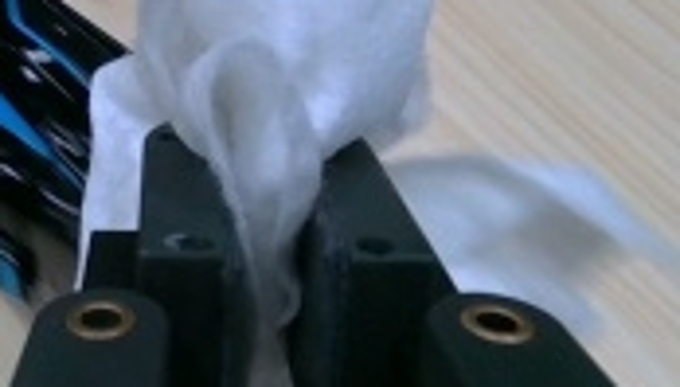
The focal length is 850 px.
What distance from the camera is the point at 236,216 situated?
8.3 centimetres

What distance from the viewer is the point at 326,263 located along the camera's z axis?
78mm

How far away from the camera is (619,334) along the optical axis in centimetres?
20.0

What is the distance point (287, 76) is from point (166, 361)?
0.116 feet

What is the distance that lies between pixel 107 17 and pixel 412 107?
0.147m

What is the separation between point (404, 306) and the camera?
7.6 cm

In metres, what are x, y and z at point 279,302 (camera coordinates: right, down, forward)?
(-0.007, 0.011, 0.089)

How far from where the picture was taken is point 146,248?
0.072 meters

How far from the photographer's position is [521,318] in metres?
0.074

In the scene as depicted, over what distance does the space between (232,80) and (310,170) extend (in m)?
0.012

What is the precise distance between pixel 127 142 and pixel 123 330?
0.122 ft

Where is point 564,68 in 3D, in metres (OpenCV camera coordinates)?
(0.059, -0.034, 0.244)

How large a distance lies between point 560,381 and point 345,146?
3.8cm

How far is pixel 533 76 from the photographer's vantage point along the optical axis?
9.45 inches

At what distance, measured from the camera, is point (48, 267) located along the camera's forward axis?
161 millimetres

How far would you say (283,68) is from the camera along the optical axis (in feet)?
0.290

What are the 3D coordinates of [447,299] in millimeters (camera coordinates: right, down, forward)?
(8, 9, 75)
